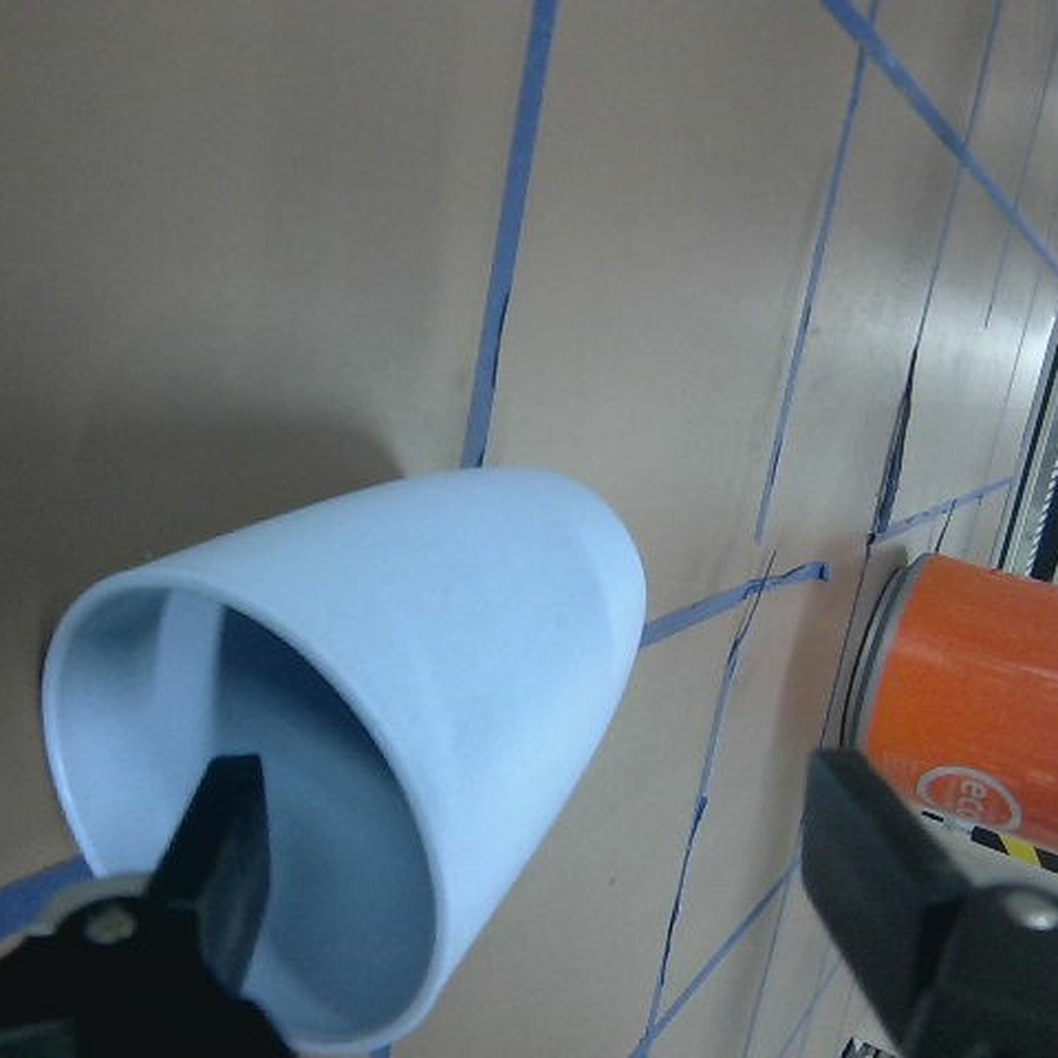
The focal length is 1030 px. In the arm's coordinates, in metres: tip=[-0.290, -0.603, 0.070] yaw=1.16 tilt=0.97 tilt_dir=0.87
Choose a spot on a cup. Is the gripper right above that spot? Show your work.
Cup: pixel (402, 706)
Where the gripper would land: (527, 771)
Gap right in the image ≈ -0.022 m
Gap up in the image ≈ 0.022 m
Image right, in the arm's axes = (cos(yaw), sin(yaw)) = (cos(1.16), sin(1.16)) = (0.399, 0.917)
Image up, in the arm's axes = (-sin(yaw), cos(yaw)) = (-0.917, 0.399)
Move = gap right × image right + gap up × image up = -0.022 × (0.399, 0.917) + 0.022 × (-0.917, 0.399) = (-0.029, -0.011) m
Goal = tip + move = (-0.290, -0.603) + (-0.029, -0.011) = (-0.319, -0.614) m
Length of the move = √((-0.029)² + (-0.011)²) = 0.031 m
Lined up (within 0.02 m)? 0.031 ≥ 0.02, so no
